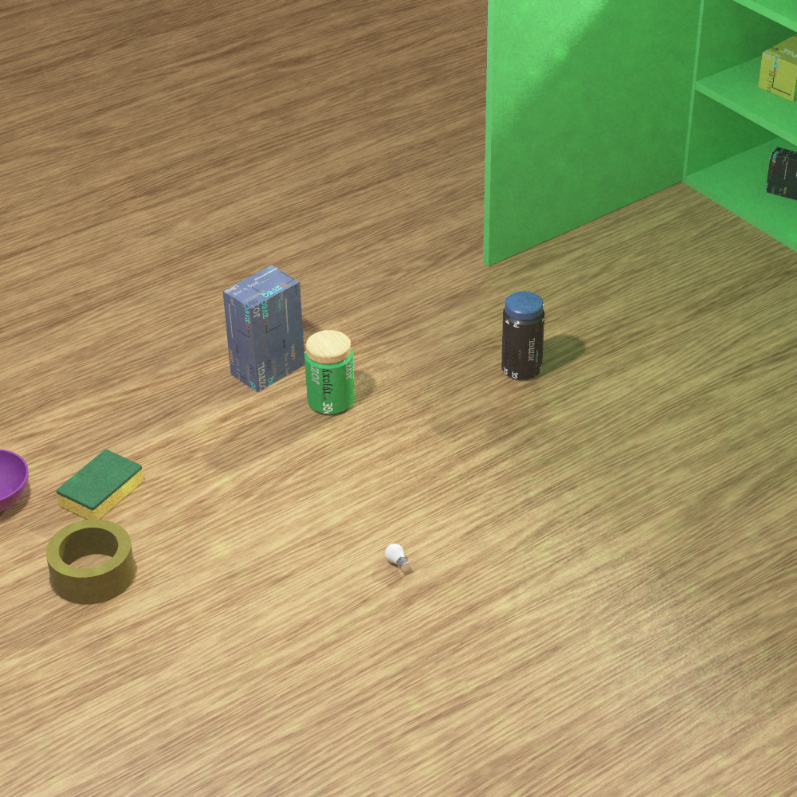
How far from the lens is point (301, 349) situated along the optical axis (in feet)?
8.365

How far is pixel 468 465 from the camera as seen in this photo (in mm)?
2389

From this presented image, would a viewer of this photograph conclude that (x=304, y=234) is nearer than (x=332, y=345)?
No

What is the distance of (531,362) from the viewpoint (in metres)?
2.511

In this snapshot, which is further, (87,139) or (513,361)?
(87,139)

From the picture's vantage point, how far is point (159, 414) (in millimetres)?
2486

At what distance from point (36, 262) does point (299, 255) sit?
0.429 m

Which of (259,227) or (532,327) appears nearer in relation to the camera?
(532,327)

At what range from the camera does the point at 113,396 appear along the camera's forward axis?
2521 millimetres

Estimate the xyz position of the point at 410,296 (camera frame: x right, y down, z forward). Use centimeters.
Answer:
(1.9, -16.0, 270.7)

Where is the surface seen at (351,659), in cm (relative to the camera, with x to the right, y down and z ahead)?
(-5.7, 32.1, 210.8)

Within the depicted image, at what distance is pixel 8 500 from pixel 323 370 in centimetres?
47.0

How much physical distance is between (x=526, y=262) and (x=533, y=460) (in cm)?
49.0

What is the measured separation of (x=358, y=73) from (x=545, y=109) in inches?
28.28

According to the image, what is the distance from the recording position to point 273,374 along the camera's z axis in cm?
253.0

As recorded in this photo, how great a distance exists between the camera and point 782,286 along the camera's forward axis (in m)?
2.713

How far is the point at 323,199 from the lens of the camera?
293.5 cm
